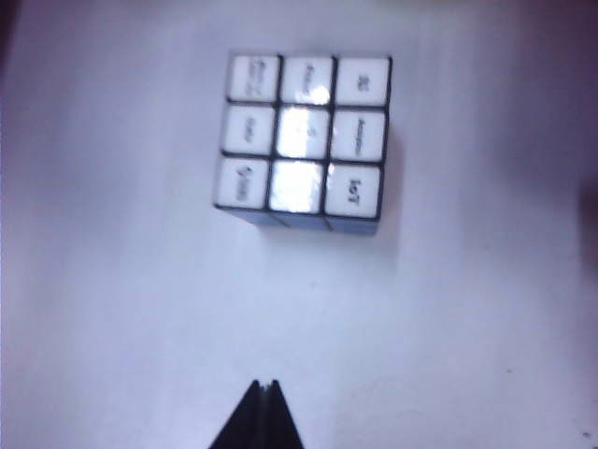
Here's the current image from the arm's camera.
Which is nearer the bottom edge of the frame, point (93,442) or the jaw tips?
point (93,442)
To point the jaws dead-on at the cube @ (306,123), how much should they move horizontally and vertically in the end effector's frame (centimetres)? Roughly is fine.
1 cm to the right / 3 cm up
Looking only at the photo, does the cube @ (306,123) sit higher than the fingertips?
yes
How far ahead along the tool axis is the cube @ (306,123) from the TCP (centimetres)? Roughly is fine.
8 cm
